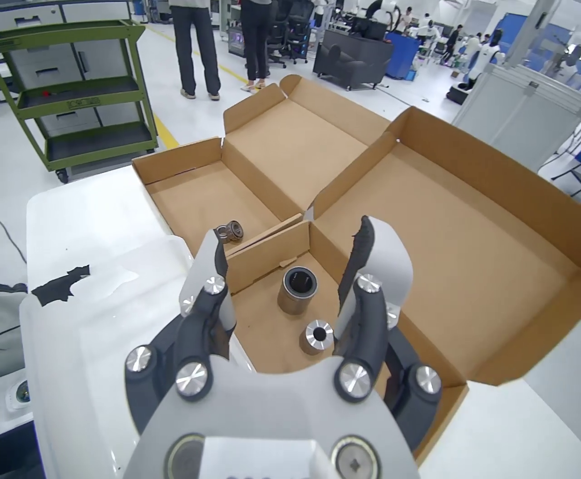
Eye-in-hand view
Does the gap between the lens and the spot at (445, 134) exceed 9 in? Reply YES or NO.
YES.
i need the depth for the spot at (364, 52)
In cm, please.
290.6 cm.
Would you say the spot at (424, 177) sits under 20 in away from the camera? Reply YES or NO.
YES.
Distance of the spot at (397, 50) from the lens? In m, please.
3.670 m.
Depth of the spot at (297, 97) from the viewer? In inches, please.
22.1 in.
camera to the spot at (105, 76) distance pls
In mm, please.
1260 mm.
